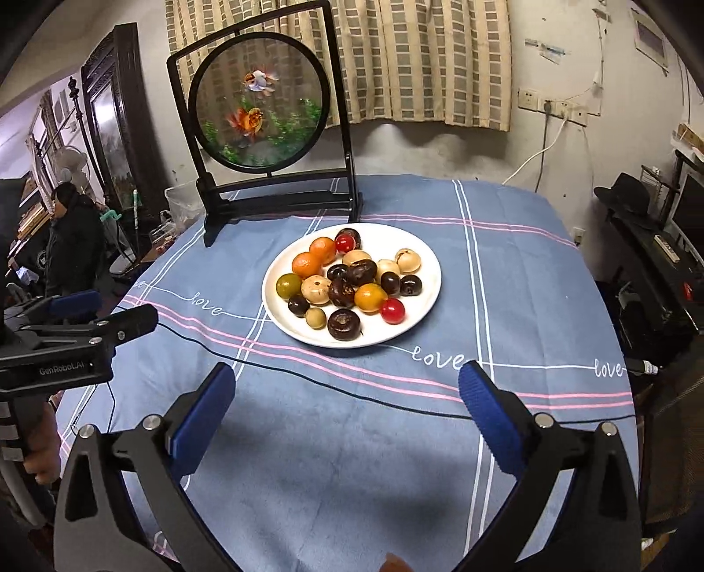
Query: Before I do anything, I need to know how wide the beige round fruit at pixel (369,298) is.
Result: 1.5 inches
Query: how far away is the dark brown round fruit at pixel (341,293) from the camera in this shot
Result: 13.8 inches
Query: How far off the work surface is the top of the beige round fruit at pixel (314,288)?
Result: 1.3 inches
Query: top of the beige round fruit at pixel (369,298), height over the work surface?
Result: 1.3 inches
